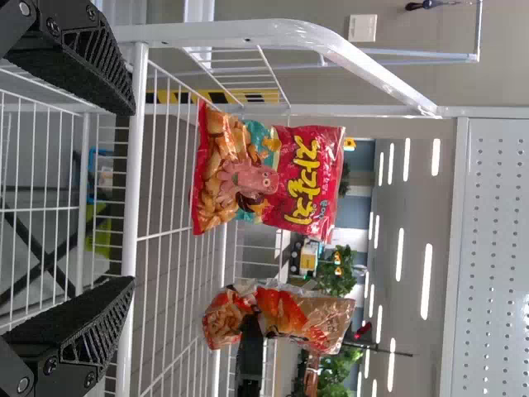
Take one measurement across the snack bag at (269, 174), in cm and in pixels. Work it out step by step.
Actual size ≈ 20.8 cm
Endpoints: (196, 168), (339, 181)
Size in pixels = √((339 - 196)² + (181 - 168)²) = 144 px
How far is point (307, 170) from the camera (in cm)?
44.4
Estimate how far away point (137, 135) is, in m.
0.28
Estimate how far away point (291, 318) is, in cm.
39.5
